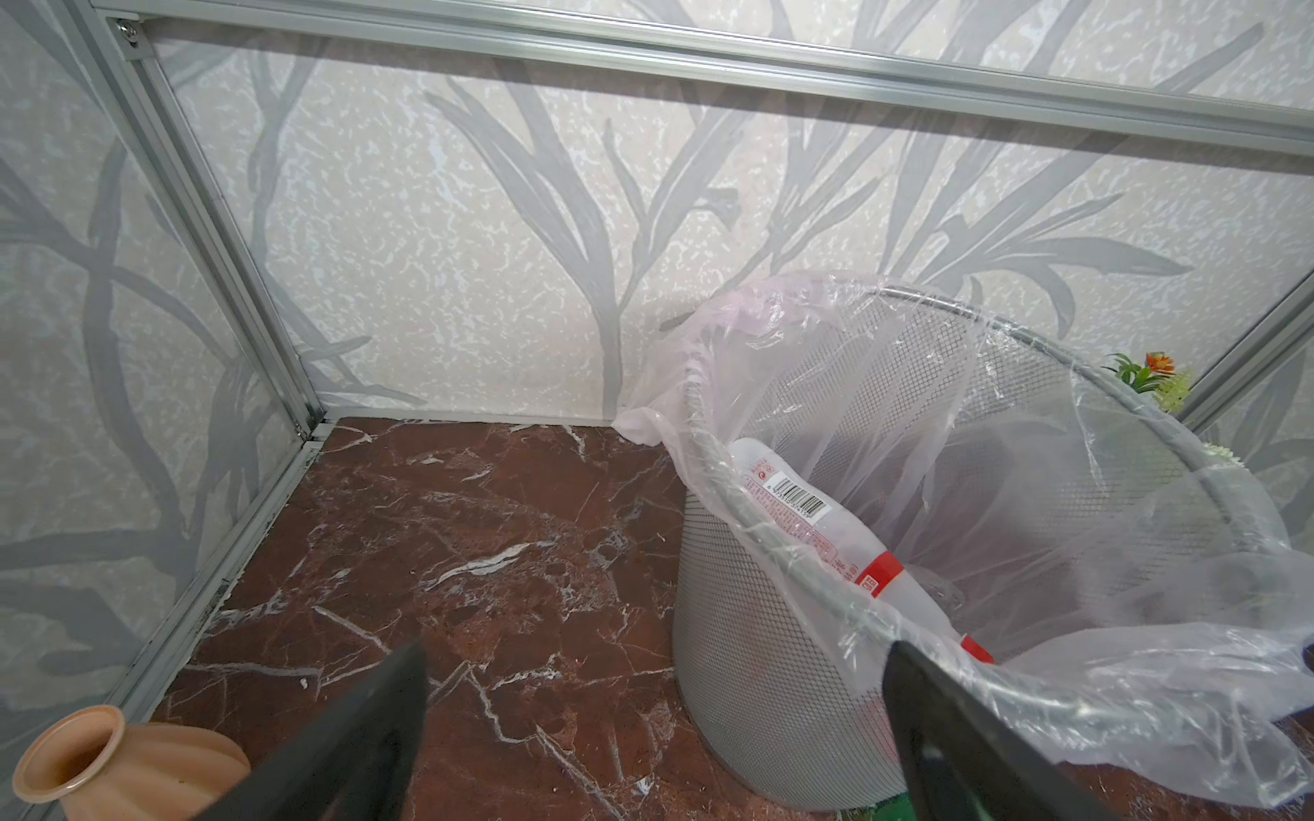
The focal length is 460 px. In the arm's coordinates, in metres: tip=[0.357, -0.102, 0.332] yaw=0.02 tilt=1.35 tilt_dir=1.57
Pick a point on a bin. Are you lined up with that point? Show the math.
Bin: pixel (733, 661)
Going straight down, the gripper lands: below the image
Gap right in the image: about 0.068 m
Gap up in the image: about 0.083 m
Image right, in the arm's axes = (cos(yaw), sin(yaw)) = (cos(0.02), sin(0.02)) = (1.000, 0.020)
Image up, in the arm's axes = (-sin(yaw), cos(yaw)) = (-0.020, 1.000)
Move = gap right * image right + gap up * image up = 0.068 * (1.000, 0.020) + 0.083 * (-0.020, 1.000) = (0.066, 0.084) m
Target = tip + move = (0.357, -0.102) + (0.066, 0.084) = (0.423, -0.018) m
Distance to move = sqrt(0.066^2 + 0.084^2) = 0.107 m
Lined up (within 0.02 m)? 0.107 >= 0.02, so no
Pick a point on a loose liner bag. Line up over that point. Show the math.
Loose liner bag: pixel (1172, 710)
Going straight down, the gripper lands: below the image
Gap right in the image: about 0.163 m
Gap up in the image: about 0.012 m
Image right, in the arm's axes = (cos(yaw), sin(yaw)) = (cos(0.02), sin(0.02)) = (1.000, 0.020)
Image up, in the arm's axes = (-sin(yaw), cos(yaw)) = (-0.020, 1.000)
Move = gap right * image right + gap up * image up = 0.163 * (1.000, 0.020) + 0.012 * (-0.020, 1.000) = (0.163, 0.015) m
Target = tip + move = (0.357, -0.102) + (0.163, 0.015) = (0.520, -0.087) m
Distance to move = sqrt(0.163^2 + 0.015^2) = 0.164 m
Already lined up (within 0.02 m)? 0.164 >= 0.02, so no
